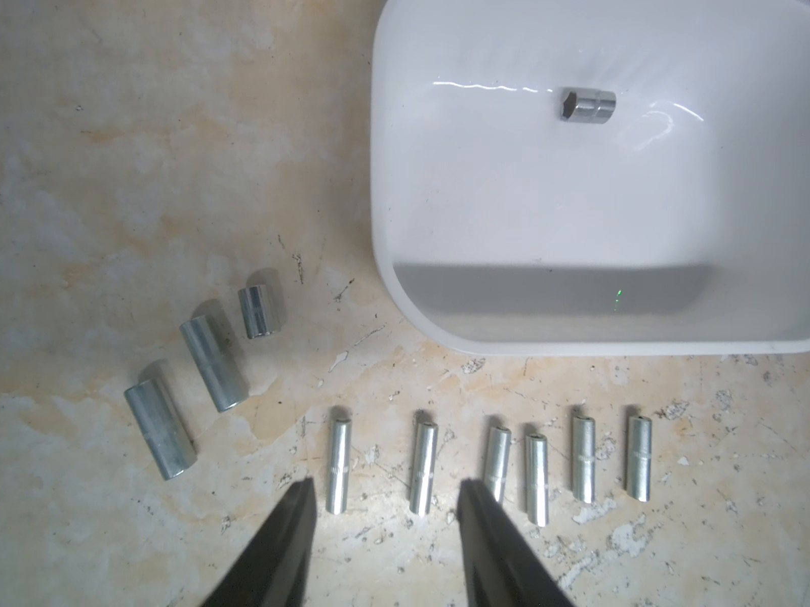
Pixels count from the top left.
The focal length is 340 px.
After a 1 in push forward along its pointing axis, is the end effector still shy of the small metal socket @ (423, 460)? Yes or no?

Yes.

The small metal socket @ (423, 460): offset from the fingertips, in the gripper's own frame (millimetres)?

right: 15, down: 73 and forward: 72

